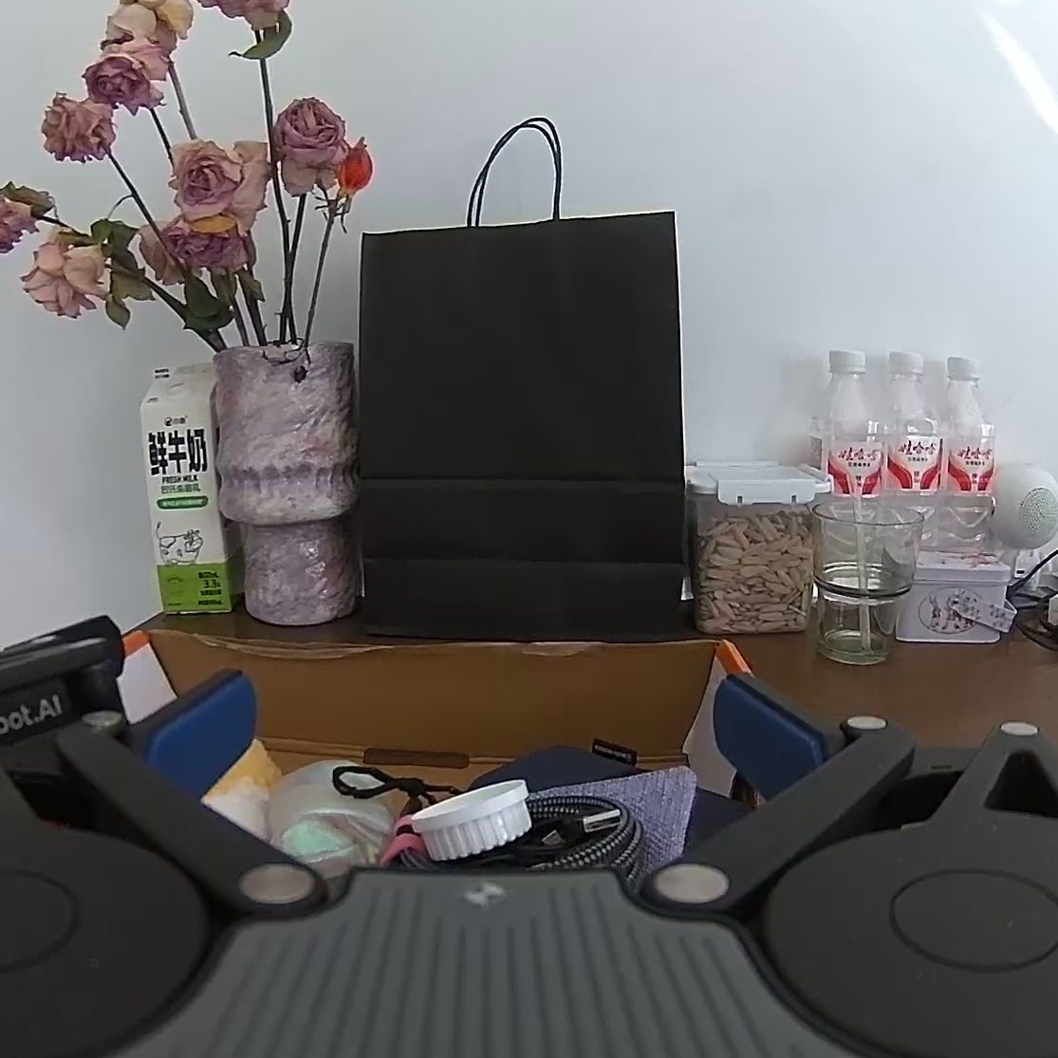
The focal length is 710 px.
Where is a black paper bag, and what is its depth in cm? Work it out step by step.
Pixel: (520, 357)
Edge pixels: (360, 384), (680, 376)
Apparent span = sqrt((680 - 360)^2 + (384 - 376)^2) = 320 px
Physical span: about 24.5 cm
Depth = focal length * physical span / apparent span = 710 * 24.5 / 320 = 54.4 cm
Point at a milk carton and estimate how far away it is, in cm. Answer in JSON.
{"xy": [198, 567], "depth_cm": 61.9}
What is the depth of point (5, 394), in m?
0.736
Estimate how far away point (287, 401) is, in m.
0.548
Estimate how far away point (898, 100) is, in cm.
51.0
